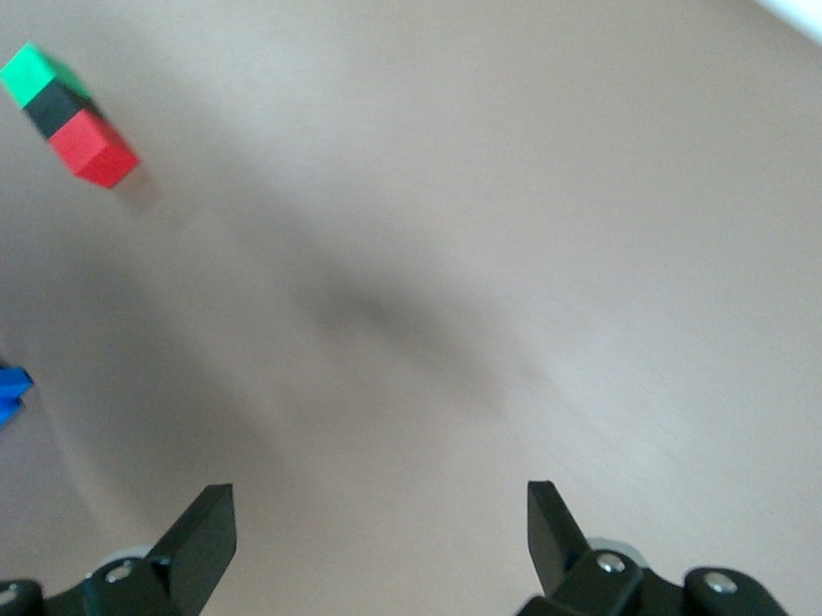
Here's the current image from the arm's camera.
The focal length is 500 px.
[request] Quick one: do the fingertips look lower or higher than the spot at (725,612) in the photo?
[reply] Higher.
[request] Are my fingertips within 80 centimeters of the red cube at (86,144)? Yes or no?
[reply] Yes.
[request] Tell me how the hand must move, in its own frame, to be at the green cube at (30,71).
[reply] 26.9 centimeters to the left, 21.1 centimeters up, 22.6 centimeters forward.
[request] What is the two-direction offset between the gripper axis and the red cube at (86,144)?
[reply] 22.4 centimeters to the left, 15.6 centimeters up.
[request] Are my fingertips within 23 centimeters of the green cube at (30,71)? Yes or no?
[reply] No.
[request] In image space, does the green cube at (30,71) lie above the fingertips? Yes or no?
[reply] Yes.
